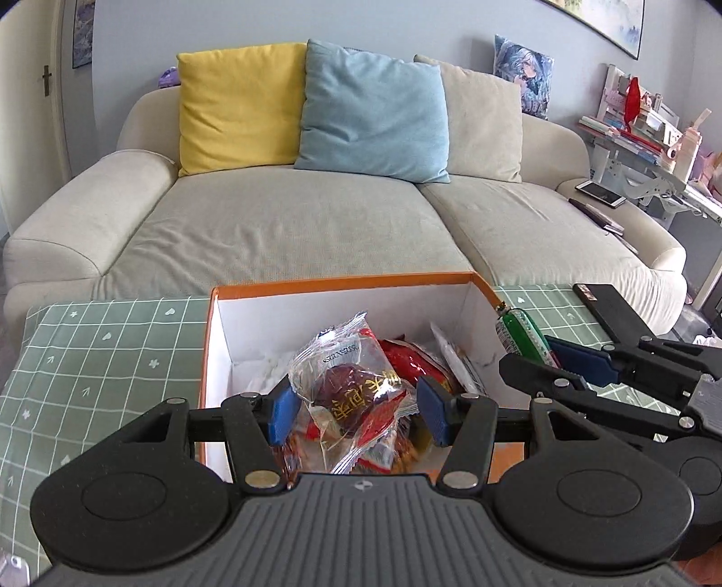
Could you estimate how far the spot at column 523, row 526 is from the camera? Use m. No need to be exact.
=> About 0.04 m.
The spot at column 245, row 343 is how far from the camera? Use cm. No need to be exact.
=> The spot at column 245, row 343 sits about 36 cm away.
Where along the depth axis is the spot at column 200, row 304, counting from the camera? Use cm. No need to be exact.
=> 45 cm, roughly.
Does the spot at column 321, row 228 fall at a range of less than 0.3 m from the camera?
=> no
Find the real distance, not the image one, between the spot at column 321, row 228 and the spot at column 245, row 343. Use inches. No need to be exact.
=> Roughly 13 in.
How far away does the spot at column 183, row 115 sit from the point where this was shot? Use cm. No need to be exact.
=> Roughly 78 cm from the viewpoint.
